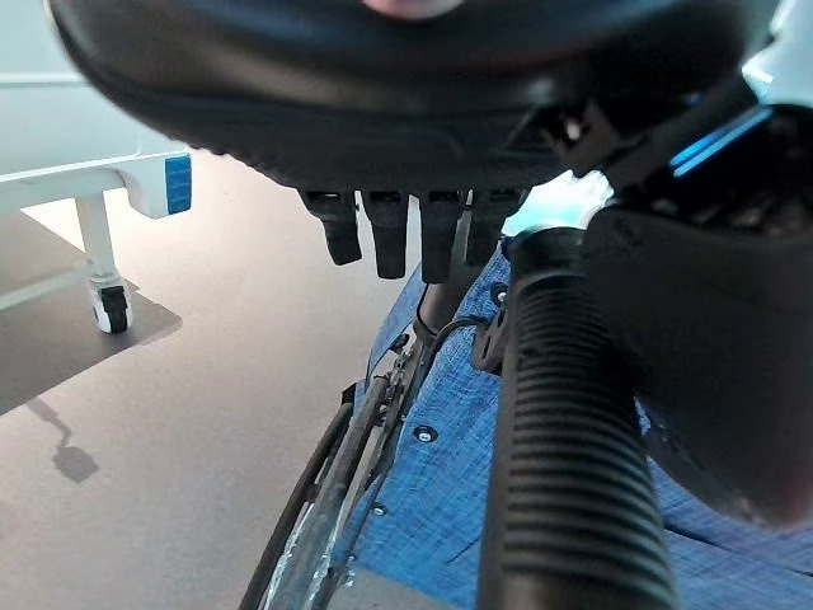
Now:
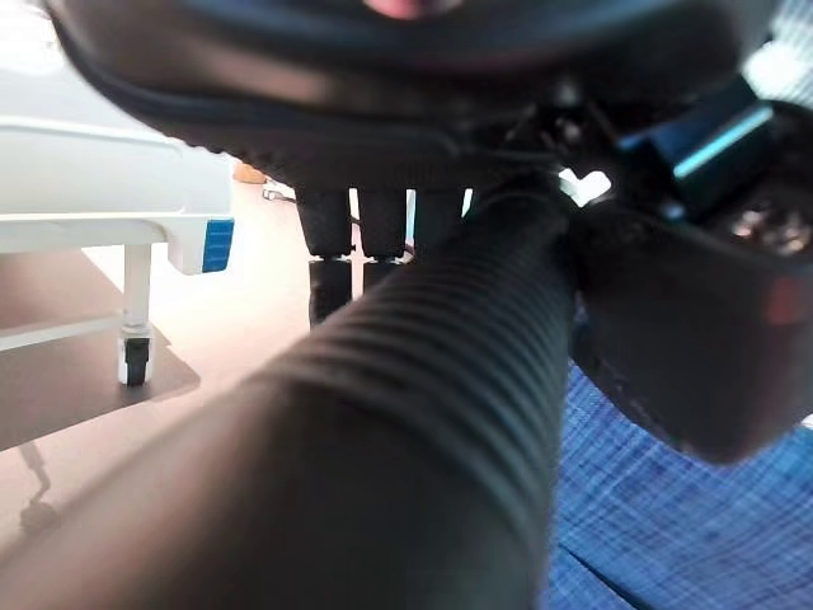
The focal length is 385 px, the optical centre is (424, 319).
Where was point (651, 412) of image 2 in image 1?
on the gripper
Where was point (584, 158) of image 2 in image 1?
on the gripper
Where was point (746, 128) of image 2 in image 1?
moved
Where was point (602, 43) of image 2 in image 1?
on the gripper
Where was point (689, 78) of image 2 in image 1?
on the gripper
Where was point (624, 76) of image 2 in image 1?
on the gripper
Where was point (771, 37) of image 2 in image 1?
on the gripper
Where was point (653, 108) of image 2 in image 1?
on the gripper
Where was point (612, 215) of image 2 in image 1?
on the gripper
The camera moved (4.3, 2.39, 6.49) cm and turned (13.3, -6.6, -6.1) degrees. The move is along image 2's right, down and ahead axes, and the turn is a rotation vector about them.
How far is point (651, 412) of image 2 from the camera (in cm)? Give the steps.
Same point in image 1: it moves with the camera, so can't triangulate
Estimated depth: about 6.6 cm
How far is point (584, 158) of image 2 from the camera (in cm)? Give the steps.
Same point in image 1: it moves with the camera, so can't triangulate
Estimated depth: about 6.1 cm
